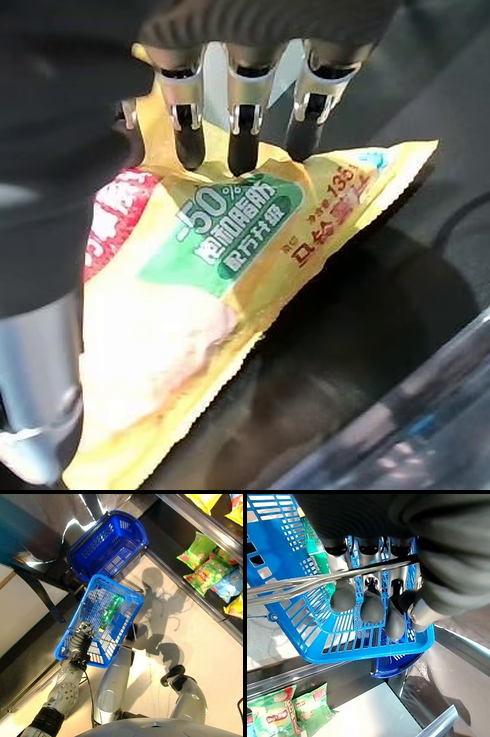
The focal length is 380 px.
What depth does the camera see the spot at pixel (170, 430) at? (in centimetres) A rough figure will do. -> Roughly 15 cm.
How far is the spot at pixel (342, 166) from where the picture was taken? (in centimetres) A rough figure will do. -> Roughly 17 cm.
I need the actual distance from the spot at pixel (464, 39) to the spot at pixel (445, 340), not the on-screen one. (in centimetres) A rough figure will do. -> Roughly 20 cm.
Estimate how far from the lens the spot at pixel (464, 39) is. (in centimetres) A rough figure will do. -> Roughly 26 cm.
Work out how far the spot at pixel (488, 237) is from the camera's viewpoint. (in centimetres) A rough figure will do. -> Roughly 17 cm.
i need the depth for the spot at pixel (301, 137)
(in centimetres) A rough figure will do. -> Roughly 16 cm.
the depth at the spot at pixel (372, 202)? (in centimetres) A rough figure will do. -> Roughly 17 cm.
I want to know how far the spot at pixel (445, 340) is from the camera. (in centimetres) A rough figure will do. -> Roughly 15 cm.
